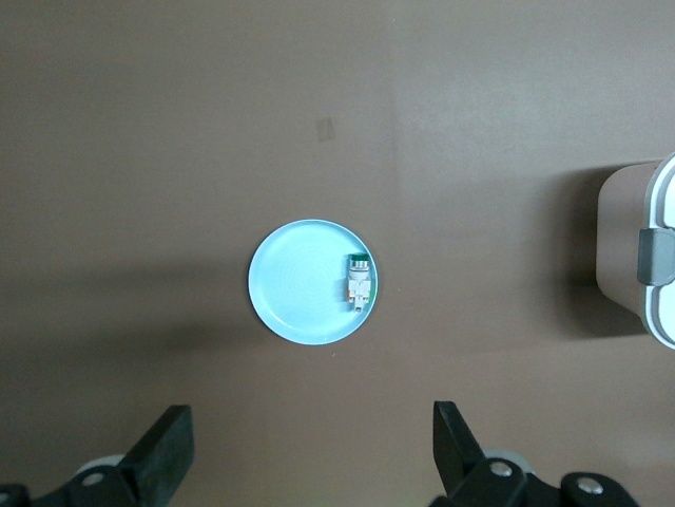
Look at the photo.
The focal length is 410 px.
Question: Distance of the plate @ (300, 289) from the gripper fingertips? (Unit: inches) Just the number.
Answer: 17.3

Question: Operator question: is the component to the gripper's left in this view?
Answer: no

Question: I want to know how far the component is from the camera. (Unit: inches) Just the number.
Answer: 22.4

